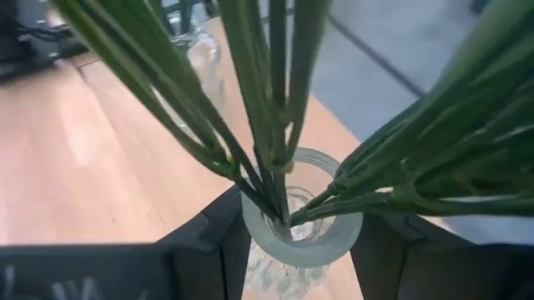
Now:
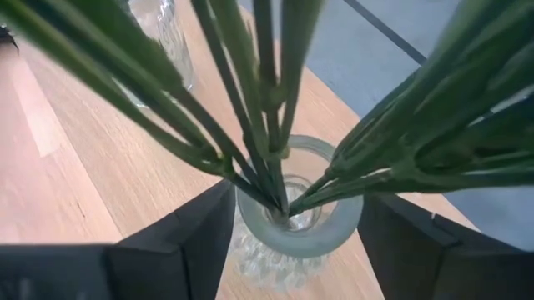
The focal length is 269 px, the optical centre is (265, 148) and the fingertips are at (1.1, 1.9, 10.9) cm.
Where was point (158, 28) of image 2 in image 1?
[207, 69]
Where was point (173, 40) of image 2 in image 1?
[215, 78]
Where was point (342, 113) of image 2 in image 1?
[344, 138]
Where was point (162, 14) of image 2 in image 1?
[210, 58]
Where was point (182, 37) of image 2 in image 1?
[222, 75]
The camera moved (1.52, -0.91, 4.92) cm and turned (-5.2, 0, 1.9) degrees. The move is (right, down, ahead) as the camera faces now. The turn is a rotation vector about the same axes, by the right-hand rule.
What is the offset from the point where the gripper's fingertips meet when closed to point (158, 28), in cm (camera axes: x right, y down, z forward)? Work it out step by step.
Match in image 1: (207, 69)
Lens distortion: small
Corrected for the turn = (207, 69) rotated by (5.2, 0, -1.9) degrees = (202, 44)
Parallax in x = 202 - 158 = 44 px
Pixels from centre = 202 - 265 = -63 px
Depth = (focal length · move right - pixels from centre · move ahead) / parallax = (269 · 1.52 - (-63) · 4.92) / 44 = (408.88 - (-309.96)) / 44 = 718.84 / 44 = 16.3 cm
Right of the camera = (x - centre x) · depth / focal length = (158 - 265) · 16.3 / 269 = -6.5 cm
Down from the camera = (y - centre y) · depth / focal length = (28 - 148) · 16.3 / 269 = -7.3 cm
From the fingertips = (right, down, depth) - fingertips = (-6.5, -7.3, 16.3) - (1.1, 1.9, 10.9) = (-7.6, -9.2, 5.4) cm
Would closing now pinch that exact spot? no
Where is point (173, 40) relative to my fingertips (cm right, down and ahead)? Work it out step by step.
Match in image 1: (215, 78)
Lens distortion: small
Corrected for the turn = (215, 78) rotated by (5.2, 0, -1.9) degrees = (211, 53)
Parallax in x = 211 - 173 = 38 px
Pixels from centre = 211 - 265 = -54 px
Depth = (focal length · move right - pixels from centre · move ahead) / parallax = (269 · 1.52 - (-54) · 4.92) / 38 = (408.88 - (-265.68)) / 38 = 674.56 / 38 = 17.8 cm
Right of the camera = (x - centre x) · depth / focal length = (173 - 265) · 17.8 / 269 = -6.1 cm
Down from the camera = (y - centre y) · depth / focal length = (40 - 148) · 17.8 / 269 = -7.1 cm
From the fingertips = (right, down, depth) - fingertips = (-6.1, -7.1, 17.8) - (1.1, 1.9, 10.9) = (-7.2, -9.0, 6.9) cm
Would closing now pinch that exact spot? no
